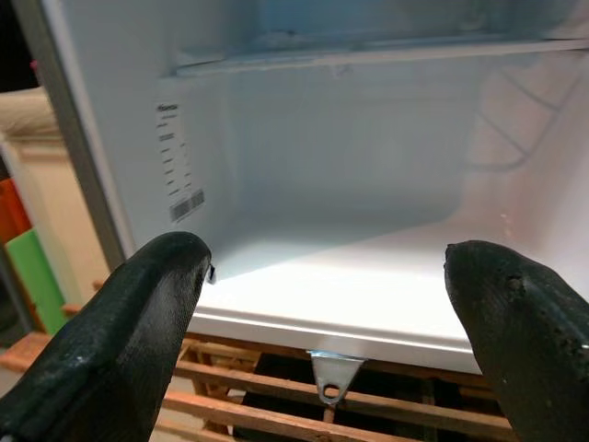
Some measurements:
The spot at (17, 266) lies at roughly 0.941 metres from the camera.
The depth of the spot at (89, 18) is 0.254 metres.
From the lens, the spot at (504, 233) is about 0.391 metres away.
The estimated depth of the spot at (75, 328) from the camera is 0.060 metres.
The spot at (477, 92) appears at a camera distance of 0.365 metres.
Relative to the camera, the spot at (542, 36) sits at a depth of 0.357 metres.
